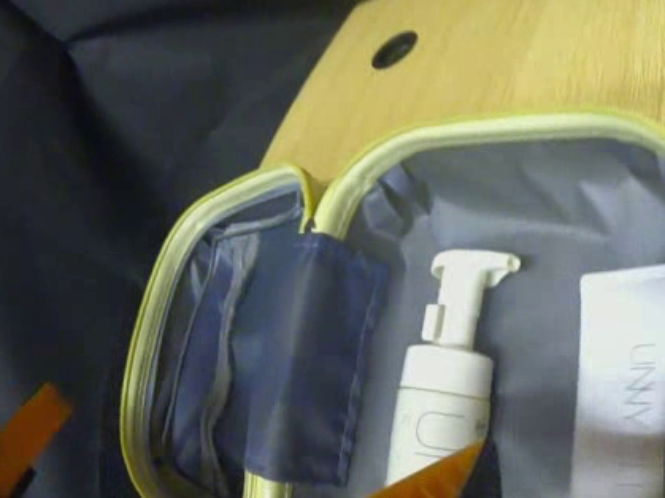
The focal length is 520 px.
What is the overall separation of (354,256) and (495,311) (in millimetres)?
83

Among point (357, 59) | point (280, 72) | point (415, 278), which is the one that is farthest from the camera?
point (280, 72)

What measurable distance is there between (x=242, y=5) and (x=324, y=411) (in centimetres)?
47.6

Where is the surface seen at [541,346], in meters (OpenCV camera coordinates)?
(0.092, 0.050, 0.218)

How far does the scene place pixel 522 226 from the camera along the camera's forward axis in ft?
0.817

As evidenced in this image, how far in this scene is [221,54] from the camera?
56.7 cm

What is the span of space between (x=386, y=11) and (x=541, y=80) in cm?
27.5

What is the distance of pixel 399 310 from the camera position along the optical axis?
0.918 ft

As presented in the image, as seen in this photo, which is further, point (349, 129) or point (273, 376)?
point (349, 129)

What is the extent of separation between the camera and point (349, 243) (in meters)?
0.285

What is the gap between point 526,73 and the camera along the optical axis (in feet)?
1.103

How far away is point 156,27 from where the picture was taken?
525mm

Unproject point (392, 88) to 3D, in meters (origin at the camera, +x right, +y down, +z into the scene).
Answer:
(0.044, -0.157, 0.438)

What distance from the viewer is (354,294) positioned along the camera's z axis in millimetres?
281

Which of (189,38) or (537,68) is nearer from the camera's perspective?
(537,68)

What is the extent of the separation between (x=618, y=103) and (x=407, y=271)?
0.558 feet

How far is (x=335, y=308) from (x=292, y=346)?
33 millimetres

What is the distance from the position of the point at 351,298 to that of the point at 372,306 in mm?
14

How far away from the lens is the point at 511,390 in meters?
0.220

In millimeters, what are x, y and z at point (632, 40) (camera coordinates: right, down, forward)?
(184, -164, 283)

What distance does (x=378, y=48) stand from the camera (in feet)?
1.599

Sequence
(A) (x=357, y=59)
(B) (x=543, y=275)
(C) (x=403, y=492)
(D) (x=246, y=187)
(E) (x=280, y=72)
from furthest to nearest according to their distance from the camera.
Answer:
(E) (x=280, y=72) > (A) (x=357, y=59) > (D) (x=246, y=187) > (B) (x=543, y=275) > (C) (x=403, y=492)
